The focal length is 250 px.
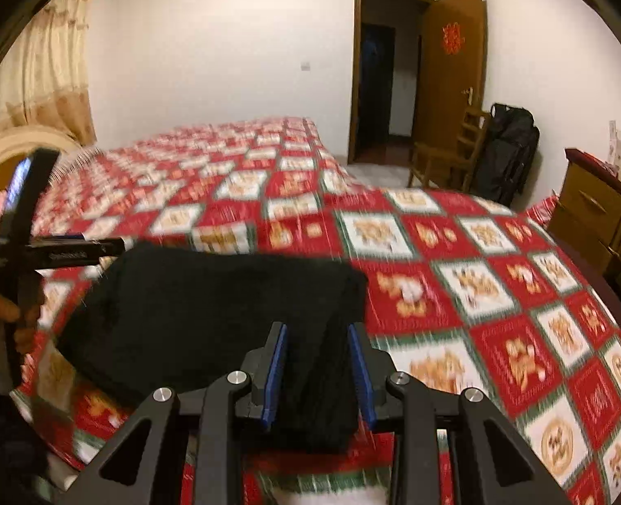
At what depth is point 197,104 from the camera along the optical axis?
73.75 inches

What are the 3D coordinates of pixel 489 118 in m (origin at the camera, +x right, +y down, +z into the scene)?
(1.271, -0.984, 1.279)

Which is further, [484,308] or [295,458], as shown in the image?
[484,308]

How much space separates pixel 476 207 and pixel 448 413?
1.419 ft

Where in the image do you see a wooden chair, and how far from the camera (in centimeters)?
[448, 154], 160.2 centimeters

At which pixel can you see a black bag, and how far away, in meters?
(508, 151), 1.138 meters

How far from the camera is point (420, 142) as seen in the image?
91.47 inches

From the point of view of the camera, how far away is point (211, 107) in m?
1.924

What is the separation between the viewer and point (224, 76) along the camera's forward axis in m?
1.786

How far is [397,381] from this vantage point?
71 mm

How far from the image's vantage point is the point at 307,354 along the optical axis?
0.132 m

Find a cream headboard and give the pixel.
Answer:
(19, 146)

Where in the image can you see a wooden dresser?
(594, 211)

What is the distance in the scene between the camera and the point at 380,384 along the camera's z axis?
72 mm

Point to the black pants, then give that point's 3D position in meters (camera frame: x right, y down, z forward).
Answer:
(214, 302), at (-0.070, 0.036, 0.171)

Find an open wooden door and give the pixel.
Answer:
(451, 65)

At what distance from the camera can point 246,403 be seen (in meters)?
0.066

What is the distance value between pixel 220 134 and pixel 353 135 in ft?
5.551

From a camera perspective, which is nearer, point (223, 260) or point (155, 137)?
point (223, 260)

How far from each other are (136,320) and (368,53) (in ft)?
13.963

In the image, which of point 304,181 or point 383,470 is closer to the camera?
point 383,470

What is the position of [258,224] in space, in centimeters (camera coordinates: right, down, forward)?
(-6.4, -3.5, 30.8)

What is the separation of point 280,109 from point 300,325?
239.4 cm
